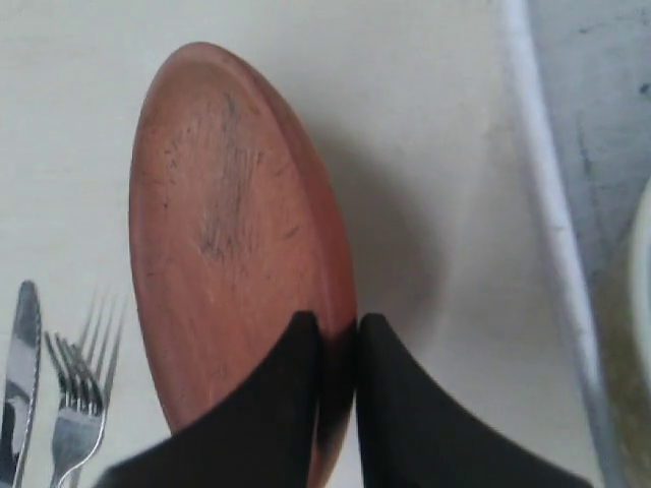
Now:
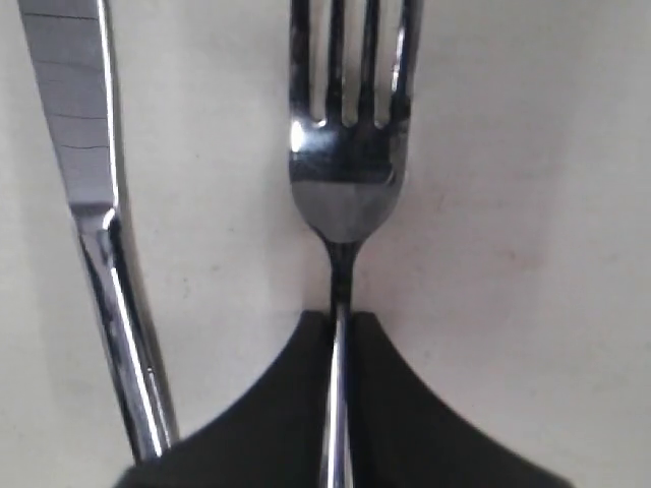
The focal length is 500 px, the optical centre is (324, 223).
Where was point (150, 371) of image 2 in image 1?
out of view
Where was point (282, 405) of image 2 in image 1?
on the gripper
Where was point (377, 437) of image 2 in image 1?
on the gripper
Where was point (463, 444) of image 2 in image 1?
on the gripper
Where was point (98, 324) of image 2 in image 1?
out of view
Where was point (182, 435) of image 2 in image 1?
out of view
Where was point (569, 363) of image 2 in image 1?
out of view
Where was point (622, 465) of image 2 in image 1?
out of view
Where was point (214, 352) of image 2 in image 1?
out of view
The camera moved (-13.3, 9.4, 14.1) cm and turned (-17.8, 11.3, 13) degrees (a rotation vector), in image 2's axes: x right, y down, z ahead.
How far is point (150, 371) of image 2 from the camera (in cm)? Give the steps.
Match in image 1: out of view, so can't triangulate
Depth ≈ 12.7 cm
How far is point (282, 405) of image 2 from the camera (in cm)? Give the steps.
Match in image 1: it moves with the camera, so can't triangulate
Depth ≈ 7.6 cm
